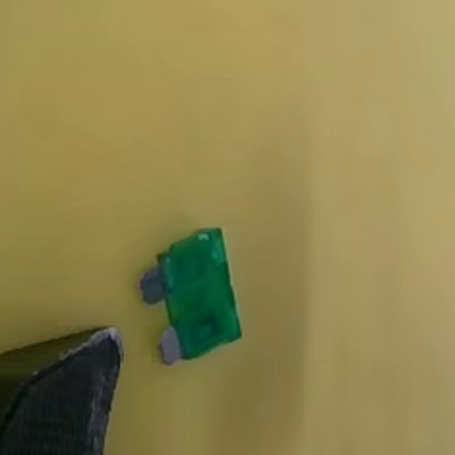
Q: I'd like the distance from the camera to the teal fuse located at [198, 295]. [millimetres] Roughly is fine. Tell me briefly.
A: That's 118 mm.
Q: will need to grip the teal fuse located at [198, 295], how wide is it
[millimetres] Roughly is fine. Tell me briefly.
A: I'd say 14 mm.
